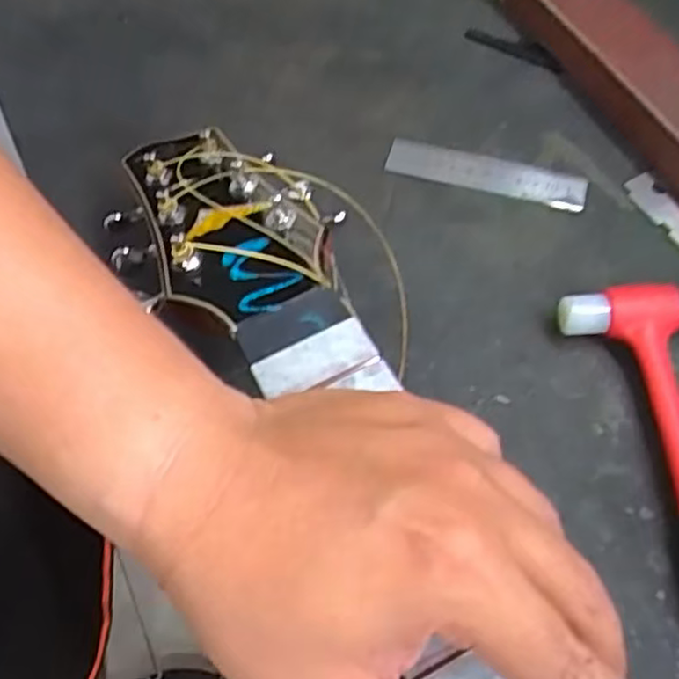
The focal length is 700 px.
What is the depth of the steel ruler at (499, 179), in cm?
41.8
